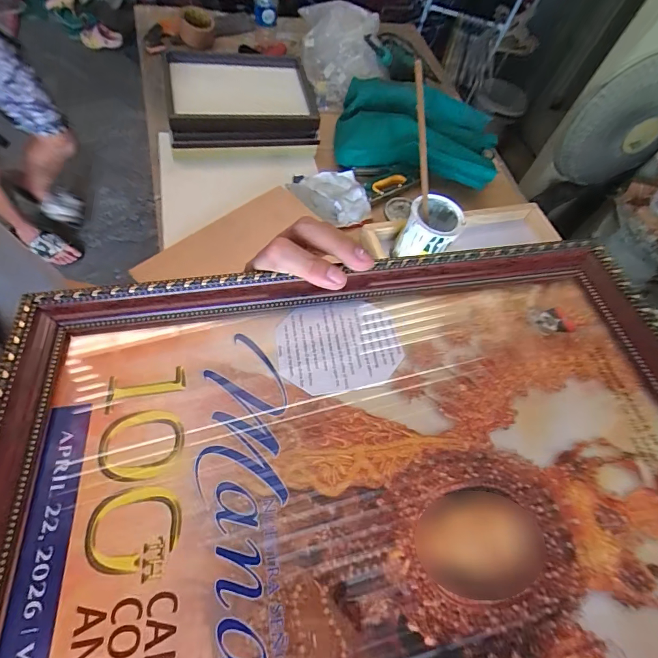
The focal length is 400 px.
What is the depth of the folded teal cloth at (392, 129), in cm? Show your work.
Edges: (337, 119), (496, 144)
Physical size ≈ 39.5 cm
Size in pixels = √((496 - 337)² + (144 - 119)²) = 161 px
Depth = focal length · physical size / size in pixels = 400 · 39.5 / 161 = 98.1 cm
